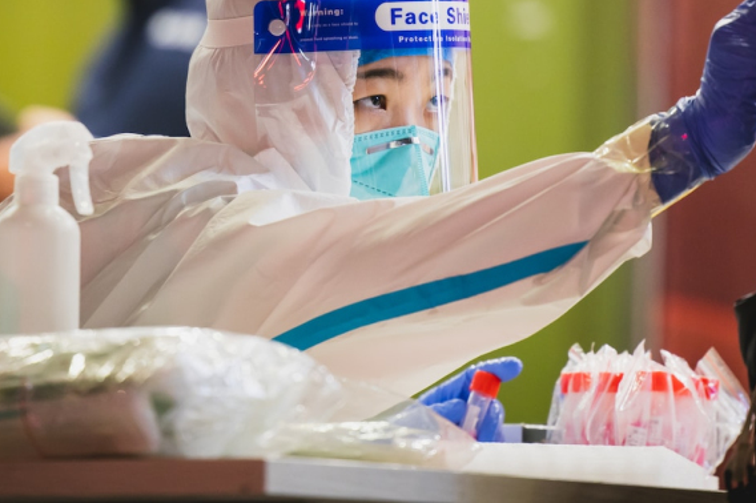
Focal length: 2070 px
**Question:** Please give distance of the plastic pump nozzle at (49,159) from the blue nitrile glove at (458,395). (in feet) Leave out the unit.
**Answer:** 2.2

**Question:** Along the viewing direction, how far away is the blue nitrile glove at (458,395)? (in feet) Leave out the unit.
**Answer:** 7.7

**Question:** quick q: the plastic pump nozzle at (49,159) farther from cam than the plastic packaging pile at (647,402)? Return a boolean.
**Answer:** False

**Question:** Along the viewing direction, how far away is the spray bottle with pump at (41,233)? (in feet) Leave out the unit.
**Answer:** 6.1

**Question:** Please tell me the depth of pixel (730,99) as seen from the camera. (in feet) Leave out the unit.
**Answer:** 7.0

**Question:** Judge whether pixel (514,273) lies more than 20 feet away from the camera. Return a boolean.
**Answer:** False

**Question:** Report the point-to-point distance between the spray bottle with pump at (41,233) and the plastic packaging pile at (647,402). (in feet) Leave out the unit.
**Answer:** 2.5

